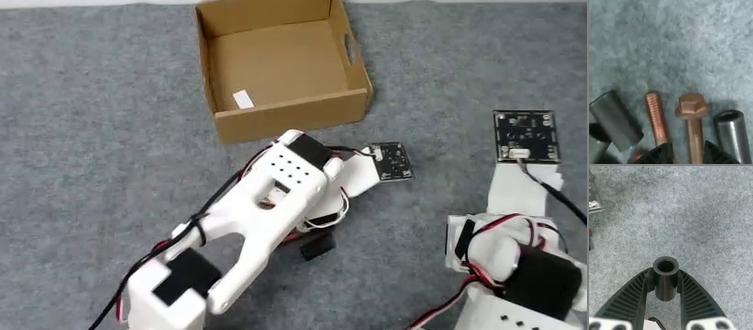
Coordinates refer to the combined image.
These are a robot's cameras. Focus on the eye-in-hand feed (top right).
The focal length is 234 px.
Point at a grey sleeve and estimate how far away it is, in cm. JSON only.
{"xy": [734, 136], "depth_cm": 13.4}
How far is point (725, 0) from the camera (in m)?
0.126
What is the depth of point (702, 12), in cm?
12.8
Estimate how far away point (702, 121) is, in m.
0.149
